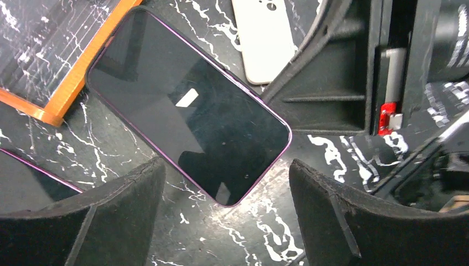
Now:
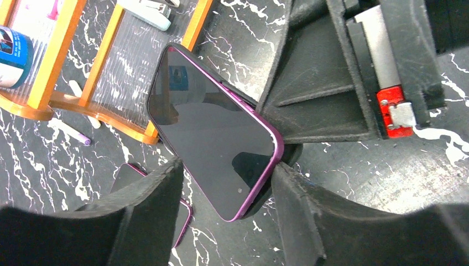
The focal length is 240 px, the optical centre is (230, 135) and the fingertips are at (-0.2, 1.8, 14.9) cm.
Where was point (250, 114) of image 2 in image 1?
[265, 106]
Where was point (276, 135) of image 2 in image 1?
[290, 126]
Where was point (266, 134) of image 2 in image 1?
[277, 125]
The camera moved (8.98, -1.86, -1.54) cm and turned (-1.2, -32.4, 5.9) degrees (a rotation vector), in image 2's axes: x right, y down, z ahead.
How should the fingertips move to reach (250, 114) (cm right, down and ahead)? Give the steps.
In image 1: (265, 106)
Lens distortion: small
Without the rotation = (265, 106) rotated by (1.2, 32.4, -5.9) degrees = (431, 78)
Parallax in x = 431 - 250 = 181 px
Pixels from centre = 431 - 230 = 201 px
Depth = (focal length * move right - pixels from centre * move ahead) / parallax = (240 * 8.98 - 201 * (-1.54)) / 181 = (2155.2 - (-309.54)) / 181 = 2464.74 / 181 = 13.6 cm
Right of the camera = (x - centre x) * depth / focal length = (250 - 230) * 13.6 / 240 = 1.1 cm
Down from the camera = (y - centre y) * depth / focal length = (114 - 135) * 13.6 / 240 = -1.2 cm
Offset = (right, down, depth) - fingertips = (1.1, -1.2, 13.6) - (-0.2, 1.8, 14.9) = (1.3, -3.0, -1.3) cm
Between the fingers? no
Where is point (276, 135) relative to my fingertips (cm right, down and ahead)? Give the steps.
In image 1: (290, 126)
Lens distortion: small
Without the rotation = (290, 126) rotated by (1.2, 32.4, -5.9) degrees = (480, 98)
Parallax in x = 480 - 276 = 204 px
Pixels from centre = 480 - 230 = 250 px
Depth = (focal length * move right - pixels from centre * move ahead) / parallax = (240 * 8.98 - 250 * (-1.54)) / 204 = (2155.2 - (-385)) / 204 = 2540.2 / 204 = 12.5 cm
Right of the camera = (x - centre x) * depth / focal length = (276 - 230) * 12.5 / 240 = 2.4 cm
Down from the camera = (y - centre y) * depth / focal length = (135 - 135) * 12.5 / 240 = 0.0 cm
Offset = (right, down, depth) - fingertips = (2.4, 0.0, 12.5) - (-0.2, 1.8, 14.9) = (2.6, -1.8, -2.4) cm
Between the fingers? no
